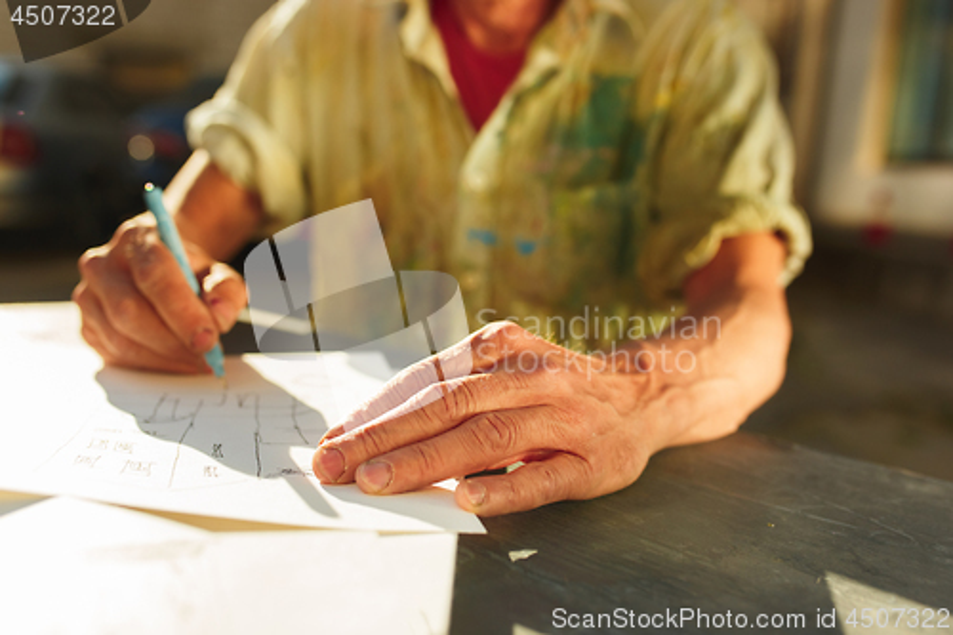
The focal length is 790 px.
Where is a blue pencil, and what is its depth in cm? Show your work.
Location: (180, 258)
Endpoints: (149, 184), (223, 374)
Size in the image = sqrt((223 - 149)**2 + (374 - 184)**2) = 204 px
Actual size ~ 12.5 cm
Distance from the camera = focal length * actual size / size in the image = 790 * 12.5 / 204 = 48.4 cm
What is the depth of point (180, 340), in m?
0.49
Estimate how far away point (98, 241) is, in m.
0.52
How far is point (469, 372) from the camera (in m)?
0.39
